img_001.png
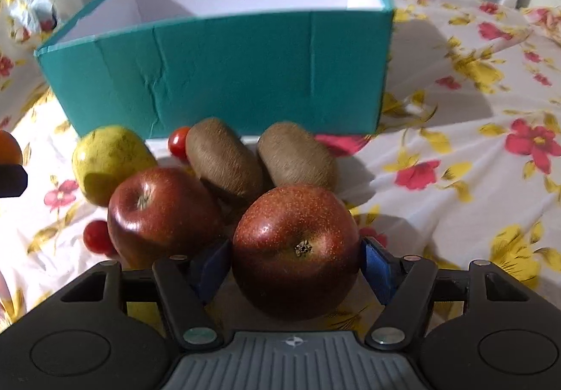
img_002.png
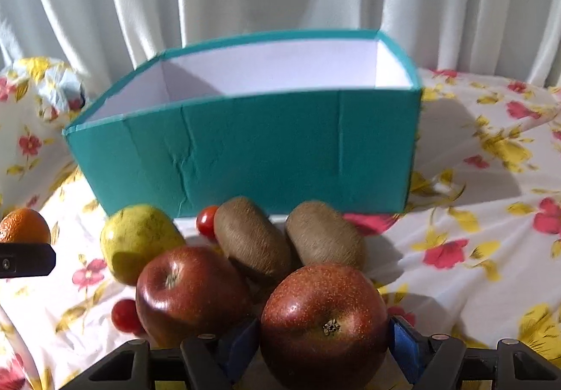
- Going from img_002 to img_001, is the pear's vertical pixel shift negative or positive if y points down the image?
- Negative.
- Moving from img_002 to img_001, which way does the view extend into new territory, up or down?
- Down.
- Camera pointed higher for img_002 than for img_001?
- Yes.
